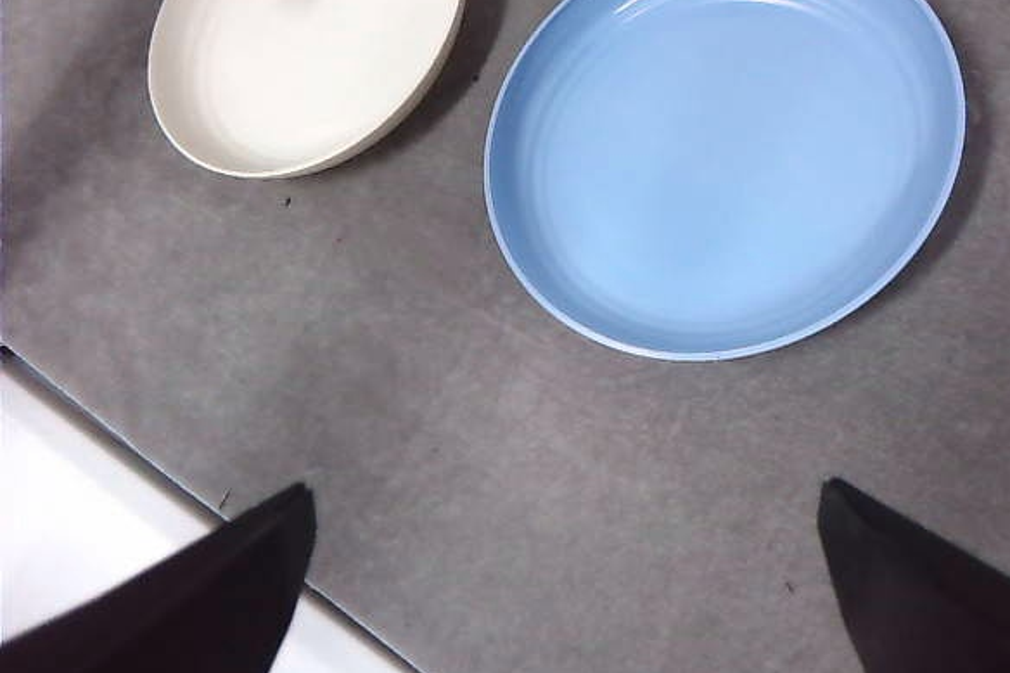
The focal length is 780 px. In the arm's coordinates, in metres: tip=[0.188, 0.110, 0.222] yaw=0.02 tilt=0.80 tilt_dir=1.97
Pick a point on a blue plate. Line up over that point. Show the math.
Blue plate: pixel (728, 127)
Going straight down, the gripper lands at: (753, 571)
Error right in the picture: about 0.007 m (measured parallel to the ground, though from here the point appears left of the landing spot)
Error up in the picture: about 0.189 m
Picture right, in the arm's axes = (cos(yaw), sin(yaw)) = (cos(0.02), sin(0.02)) = (1.000, 0.020)
Picture up, in the arm's axes = (-sin(yaw), cos(yaw)) = (-0.020, 1.000)
Move = error right * picture right + error up * picture up = 0.007 * (1.000, 0.020) + 0.189 * (-0.020, 1.000) = (0.003, 0.189) m
Target = tip + move = (0.188, 0.110) + (0.003, 0.189) = (0.191, 0.299) m
Length of the move = sqrt(0.003^2 + 0.189^2) = 0.189 m
Lined up already (within 0.02 m)? 0.189 >= 0.02, so no
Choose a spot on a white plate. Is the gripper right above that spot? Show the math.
White plate: pixel (301, 35)
Going straight down, the gripper lands at: (753, 571)
Error right in the picture: about -0.224 m
Error up in the picture: about 0.291 m
Picture right, in the arm's axes = (cos(yaw), sin(yaw)) = (cos(0.02), sin(0.02)) = (1.000, 0.020)
Picture up, in the arm's axes = (-sin(yaw), cos(yaw)) = (-0.020, 1.000)
Move = error right * picture right + error up * picture up = -0.224 * (1.000, 0.020) + 0.291 * (-0.020, 1.000) = (-0.230, 0.287) m
Target = tip + move = (0.188, 0.110) + (-0.230, 0.287) = (-0.042, 0.397) m
Length of the move = sqrt((-0.230)^2 + 0.287^2) = 0.368 m
Lined up (within 0.02 m)? 0.368 >= 0.02, so no
